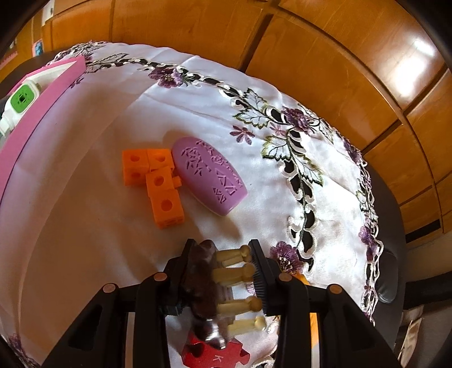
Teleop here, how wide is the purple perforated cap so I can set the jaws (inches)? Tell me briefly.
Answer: Around 1.5 inches, I'd say.
